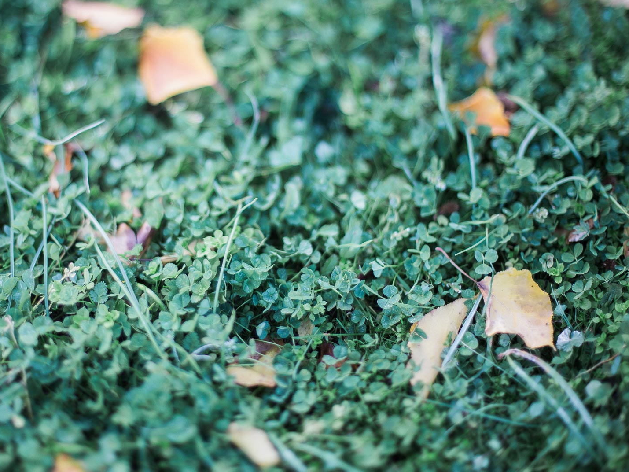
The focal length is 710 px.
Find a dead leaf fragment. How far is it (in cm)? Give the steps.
Location: (434, 342)
Endpoints: (413, 386), (457, 299)
Span in the image = √((457 − 413)² + (386 − 299)²) = 97 px
Actual span ≈ 4.8 cm
Depth = focal length × actual span / span in the image = 710 × 4.8 / 97 = 35.1 cm
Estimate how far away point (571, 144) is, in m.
0.392
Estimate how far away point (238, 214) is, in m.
0.376
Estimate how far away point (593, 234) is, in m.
0.377
